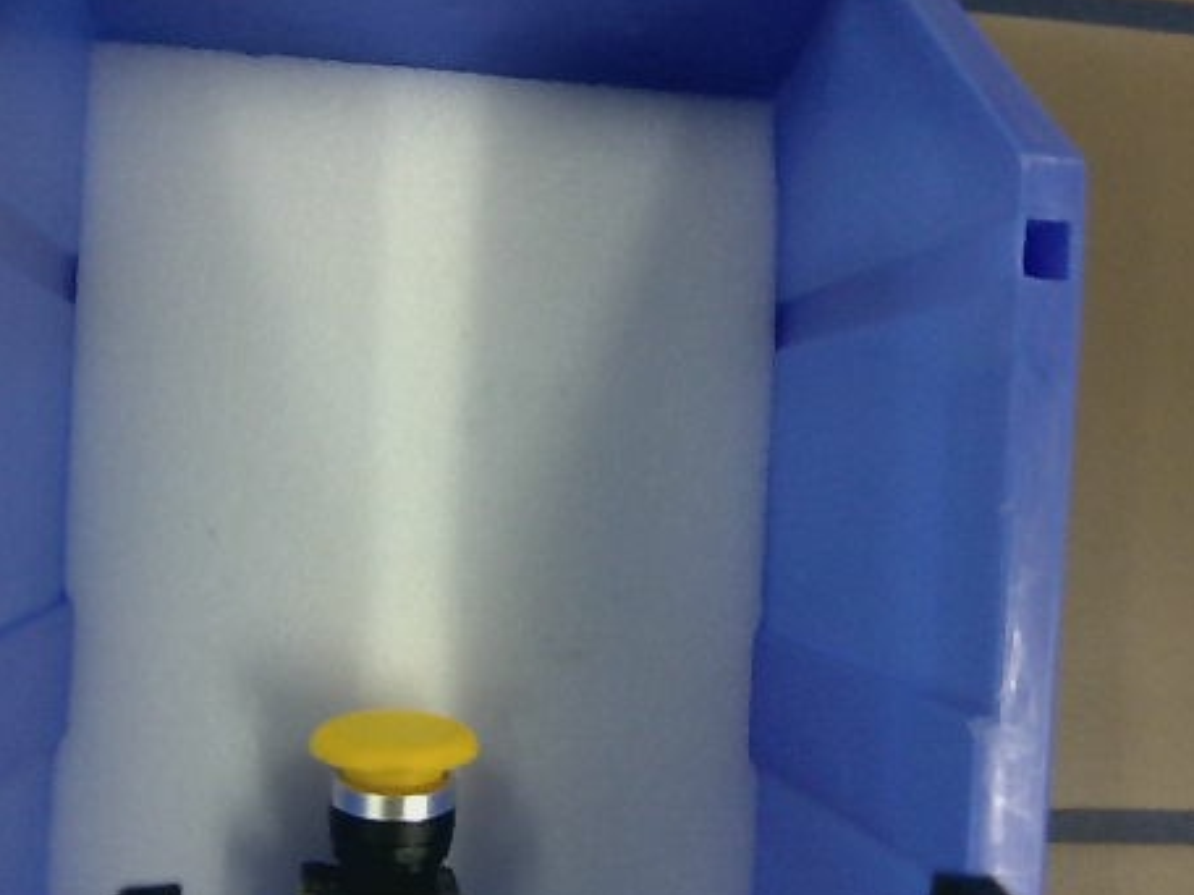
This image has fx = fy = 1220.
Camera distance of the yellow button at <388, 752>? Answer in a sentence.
Its depth is about 27.5 cm.
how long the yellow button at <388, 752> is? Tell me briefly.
Around 3.8 cm, longest side.
